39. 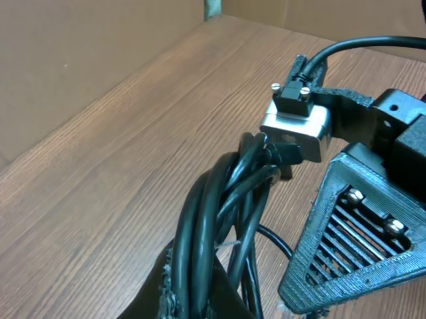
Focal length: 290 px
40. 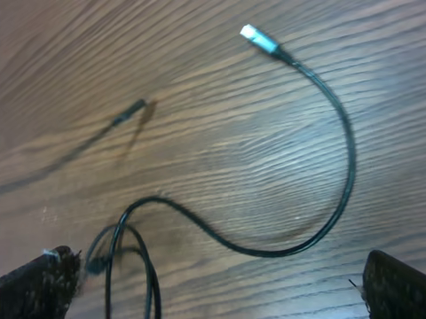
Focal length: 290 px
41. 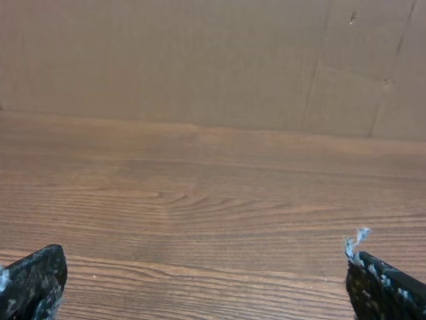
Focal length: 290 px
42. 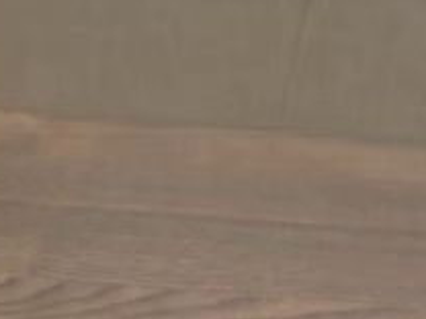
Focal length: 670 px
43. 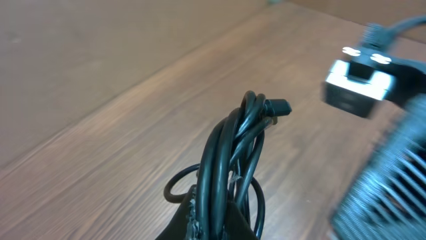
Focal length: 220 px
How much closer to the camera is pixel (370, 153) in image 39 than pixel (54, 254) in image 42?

10.5in.

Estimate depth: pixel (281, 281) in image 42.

16.8in.

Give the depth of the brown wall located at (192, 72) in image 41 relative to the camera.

22.5in.

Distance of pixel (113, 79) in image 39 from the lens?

26.7in.

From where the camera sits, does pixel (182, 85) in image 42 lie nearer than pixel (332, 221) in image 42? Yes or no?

No.

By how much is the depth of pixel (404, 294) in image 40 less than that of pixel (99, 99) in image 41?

21.1in.

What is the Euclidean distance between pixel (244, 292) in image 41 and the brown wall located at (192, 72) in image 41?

16.9in.

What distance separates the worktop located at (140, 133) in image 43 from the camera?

20.0in.

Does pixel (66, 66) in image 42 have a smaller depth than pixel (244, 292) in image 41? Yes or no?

No.

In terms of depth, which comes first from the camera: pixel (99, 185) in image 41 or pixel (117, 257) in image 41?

Pixel (117, 257) in image 41.

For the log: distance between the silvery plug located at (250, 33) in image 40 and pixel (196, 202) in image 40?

5.9in.

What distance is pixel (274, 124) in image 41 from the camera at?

24.2in.

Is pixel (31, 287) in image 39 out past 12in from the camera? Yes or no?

Yes.

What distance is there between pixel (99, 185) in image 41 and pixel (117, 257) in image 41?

5.6in.

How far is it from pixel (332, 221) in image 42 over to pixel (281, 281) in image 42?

3.7in.

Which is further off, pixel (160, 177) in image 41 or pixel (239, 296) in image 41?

Pixel (160, 177) in image 41.

